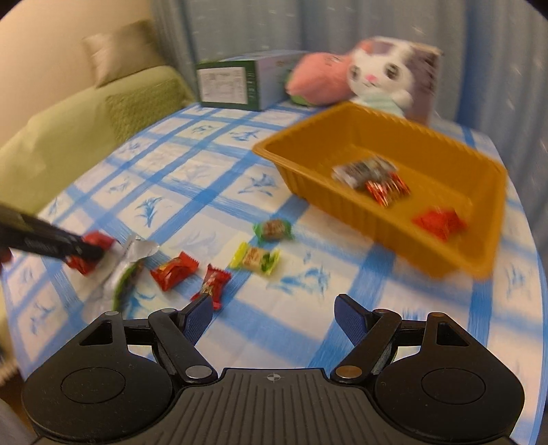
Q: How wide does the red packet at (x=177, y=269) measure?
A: 23 millimeters.
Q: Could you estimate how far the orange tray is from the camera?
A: 294 millimeters.
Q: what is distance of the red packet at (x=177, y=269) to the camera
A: 235 millimeters.
